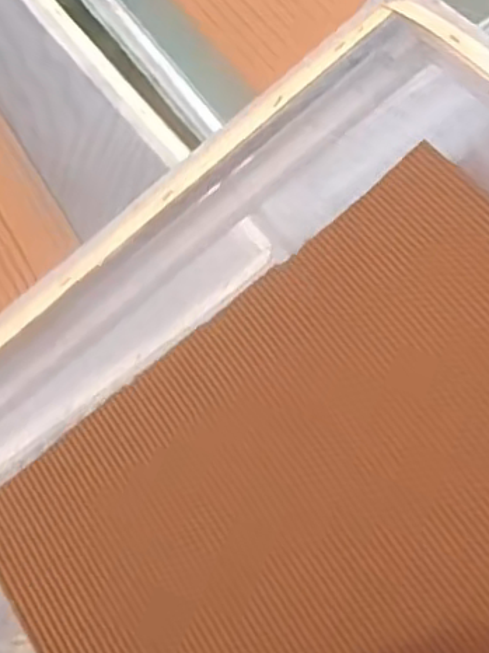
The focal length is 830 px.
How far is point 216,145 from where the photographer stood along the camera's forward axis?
69.5cm

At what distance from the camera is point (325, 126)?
725mm

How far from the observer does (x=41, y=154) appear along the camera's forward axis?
108.8 cm

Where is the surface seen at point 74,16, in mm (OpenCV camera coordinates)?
(-219, -410, 1100)

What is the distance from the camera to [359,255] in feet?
2.027

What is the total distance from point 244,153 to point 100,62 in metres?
0.459

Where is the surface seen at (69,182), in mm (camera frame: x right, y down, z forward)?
(-216, -182, 1060)

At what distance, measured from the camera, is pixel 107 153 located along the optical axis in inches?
41.04

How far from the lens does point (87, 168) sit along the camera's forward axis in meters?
1.052

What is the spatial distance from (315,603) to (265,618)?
0.037m

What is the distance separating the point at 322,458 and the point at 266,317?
4.54 inches

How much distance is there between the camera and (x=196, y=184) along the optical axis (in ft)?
2.304

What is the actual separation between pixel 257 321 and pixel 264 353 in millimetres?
25

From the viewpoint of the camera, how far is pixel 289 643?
0.560m

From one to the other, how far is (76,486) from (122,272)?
0.182m

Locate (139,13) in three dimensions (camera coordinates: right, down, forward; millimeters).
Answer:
(-141, -431, 1137)

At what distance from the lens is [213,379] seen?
2.084 feet
